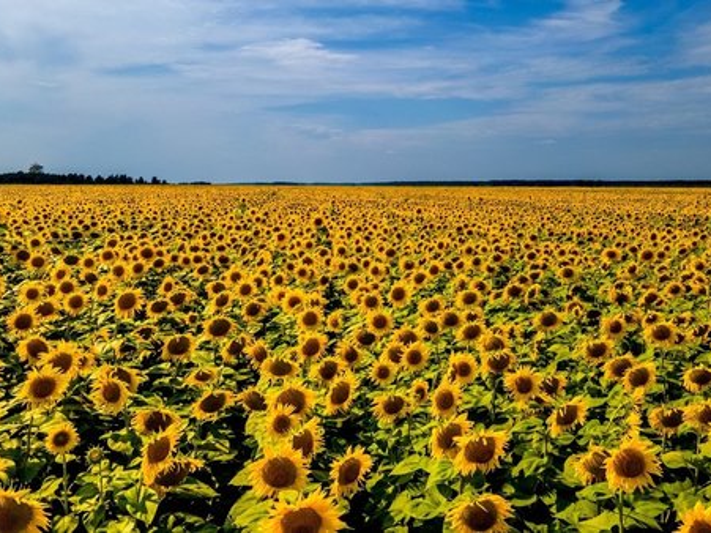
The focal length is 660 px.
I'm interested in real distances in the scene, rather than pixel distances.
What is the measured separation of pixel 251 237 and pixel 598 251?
875cm

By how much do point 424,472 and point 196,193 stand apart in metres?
47.9

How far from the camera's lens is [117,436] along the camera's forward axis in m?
5.15

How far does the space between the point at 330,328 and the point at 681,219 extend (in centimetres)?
2500

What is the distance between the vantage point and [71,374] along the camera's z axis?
5574 mm

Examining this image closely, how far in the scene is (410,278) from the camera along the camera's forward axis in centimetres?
1059

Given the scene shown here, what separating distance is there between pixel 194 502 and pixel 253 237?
12273 millimetres

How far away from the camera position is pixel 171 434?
4.22m

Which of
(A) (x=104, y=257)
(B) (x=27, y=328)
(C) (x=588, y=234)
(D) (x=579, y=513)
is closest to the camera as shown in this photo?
(D) (x=579, y=513)

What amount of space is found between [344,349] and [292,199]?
37.3m

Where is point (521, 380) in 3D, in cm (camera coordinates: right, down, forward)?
(137, 94, 549)

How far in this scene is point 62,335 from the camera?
8.88 metres

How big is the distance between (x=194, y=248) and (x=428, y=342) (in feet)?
25.9

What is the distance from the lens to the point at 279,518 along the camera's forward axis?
10.7 feet

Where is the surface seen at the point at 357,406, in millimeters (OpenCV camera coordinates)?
(13, 1347, 6363)

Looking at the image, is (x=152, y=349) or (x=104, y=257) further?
(x=104, y=257)

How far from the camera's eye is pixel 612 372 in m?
6.05

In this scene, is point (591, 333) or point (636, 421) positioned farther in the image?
point (591, 333)

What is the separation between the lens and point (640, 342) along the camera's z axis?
846cm

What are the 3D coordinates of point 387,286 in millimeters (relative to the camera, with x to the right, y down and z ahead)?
(528, 332, 11123)

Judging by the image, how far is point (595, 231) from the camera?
20.8m

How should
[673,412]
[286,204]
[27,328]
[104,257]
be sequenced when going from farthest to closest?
[286,204] > [104,257] > [27,328] > [673,412]

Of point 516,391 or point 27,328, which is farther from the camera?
point 27,328
